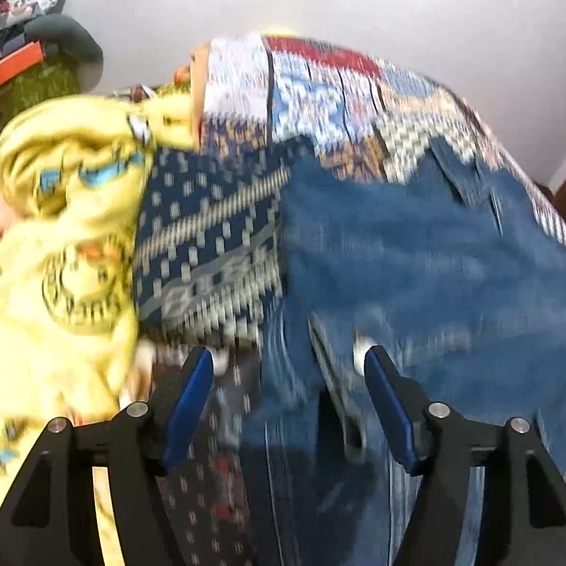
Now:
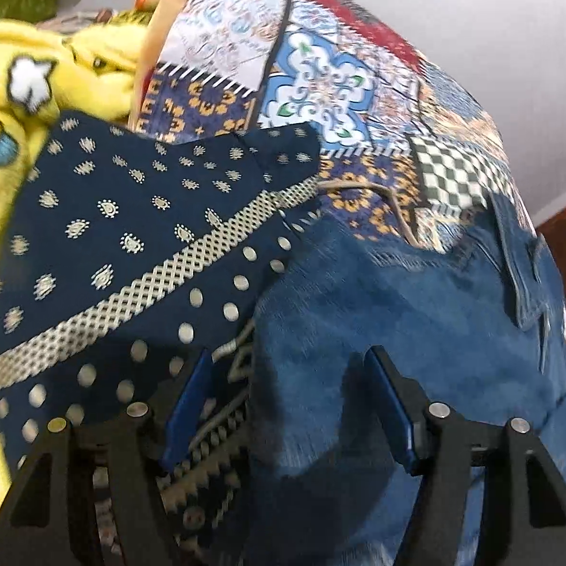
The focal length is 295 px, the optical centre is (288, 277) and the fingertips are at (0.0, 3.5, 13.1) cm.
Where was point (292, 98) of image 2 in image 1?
[289, 119]
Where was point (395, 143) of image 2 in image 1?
[364, 129]
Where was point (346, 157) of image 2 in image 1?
[333, 147]
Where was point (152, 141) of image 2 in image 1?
[212, 159]
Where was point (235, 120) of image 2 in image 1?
[258, 140]
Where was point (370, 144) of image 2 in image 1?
[347, 134]
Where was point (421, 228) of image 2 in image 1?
[389, 174]
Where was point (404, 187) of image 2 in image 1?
[373, 154]
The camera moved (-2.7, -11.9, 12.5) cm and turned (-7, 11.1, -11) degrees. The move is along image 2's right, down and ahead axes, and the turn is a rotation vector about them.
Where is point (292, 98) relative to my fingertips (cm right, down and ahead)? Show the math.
Match in image 1: (289, 119)
Lens distortion: too large to triangulate
Depth by eye ≈ 24.9 cm
Right of the camera ≈ 0.4 cm
Down from the camera ≈ -17.4 cm
Offset = (right, down, depth) - fingertips = (0.4, -17.4, 24.9) - (0.0, 3.5, 13.1) = (0.4, -20.9, 11.8) cm
If I closed now, would that point be between the fingertips? no
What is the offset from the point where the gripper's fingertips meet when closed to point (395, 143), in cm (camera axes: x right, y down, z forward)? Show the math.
Match in image 1: (364, 129)
Lens distortion: too large to triangulate
Depth by eye ≈ 27.8 cm
Right of the camera ≈ 11.5 cm
Down from the camera ≈ -14.4 cm
Offset = (right, down, depth) - fingertips = (11.5, -14.4, 27.8) - (0.0, 3.5, 13.1) = (11.5, -17.9, 14.7) cm
If I closed now, would that point be between the fingertips? no
